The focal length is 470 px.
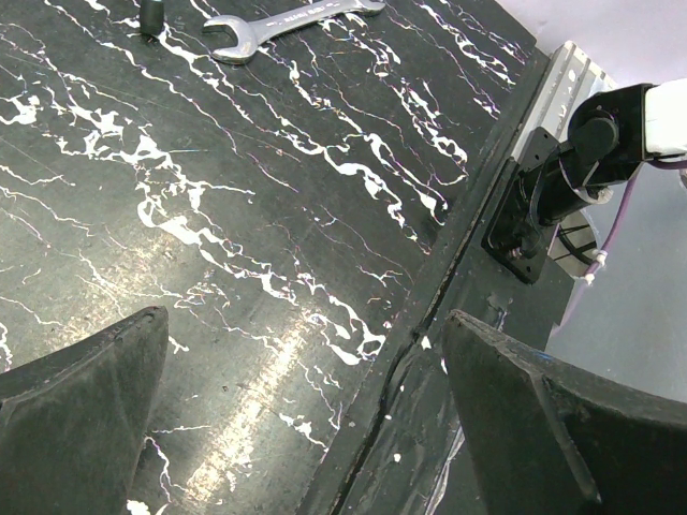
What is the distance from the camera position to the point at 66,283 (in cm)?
28.9

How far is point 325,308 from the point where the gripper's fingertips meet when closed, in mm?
223

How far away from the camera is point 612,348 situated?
511 millimetres

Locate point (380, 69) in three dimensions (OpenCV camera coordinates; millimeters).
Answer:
(38, -196, 487)

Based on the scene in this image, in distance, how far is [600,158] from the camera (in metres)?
0.418

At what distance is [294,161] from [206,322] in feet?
0.526

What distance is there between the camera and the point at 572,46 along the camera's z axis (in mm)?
668

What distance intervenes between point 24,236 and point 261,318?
0.168 metres

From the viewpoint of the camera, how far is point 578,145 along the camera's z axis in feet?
1.400

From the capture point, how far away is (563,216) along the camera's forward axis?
19.27 inches

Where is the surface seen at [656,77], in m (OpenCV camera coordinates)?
(0.422, -0.243, 0.654)

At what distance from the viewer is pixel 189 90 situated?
1.233 ft

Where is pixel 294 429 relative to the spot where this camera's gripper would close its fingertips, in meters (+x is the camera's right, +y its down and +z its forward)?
(-0.022, 0.104, 0.180)

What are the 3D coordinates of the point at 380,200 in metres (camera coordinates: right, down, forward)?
(0.033, -0.053, 0.431)

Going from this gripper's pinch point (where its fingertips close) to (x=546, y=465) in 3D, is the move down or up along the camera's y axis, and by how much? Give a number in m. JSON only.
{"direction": "down", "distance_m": 0.019}

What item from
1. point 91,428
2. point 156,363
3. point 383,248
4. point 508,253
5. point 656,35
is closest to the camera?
point 91,428

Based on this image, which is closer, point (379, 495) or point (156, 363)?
point (156, 363)

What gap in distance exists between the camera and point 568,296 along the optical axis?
1.657 ft

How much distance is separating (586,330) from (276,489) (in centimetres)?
36.4

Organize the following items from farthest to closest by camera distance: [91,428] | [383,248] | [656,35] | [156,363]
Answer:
[656,35] → [383,248] → [156,363] → [91,428]

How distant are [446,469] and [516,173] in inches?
12.56

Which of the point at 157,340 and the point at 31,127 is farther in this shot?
the point at 31,127

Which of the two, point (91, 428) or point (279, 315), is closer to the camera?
point (91, 428)

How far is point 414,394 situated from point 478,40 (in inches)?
17.34

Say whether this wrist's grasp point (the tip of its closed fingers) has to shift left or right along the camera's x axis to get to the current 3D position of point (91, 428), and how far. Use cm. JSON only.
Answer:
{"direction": "left", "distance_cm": 4.1}

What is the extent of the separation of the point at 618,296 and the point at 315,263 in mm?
374

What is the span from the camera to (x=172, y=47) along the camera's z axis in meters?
0.381
